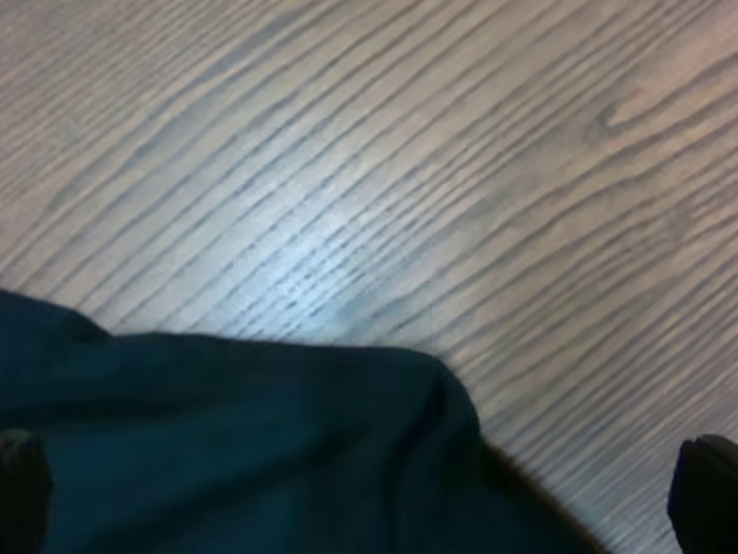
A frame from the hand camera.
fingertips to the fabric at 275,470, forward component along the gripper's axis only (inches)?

Close to 5.0 in.

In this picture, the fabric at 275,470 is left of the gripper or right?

Left!

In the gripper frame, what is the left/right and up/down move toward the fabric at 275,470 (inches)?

Shift 1.3 in left and 5.0 in down.

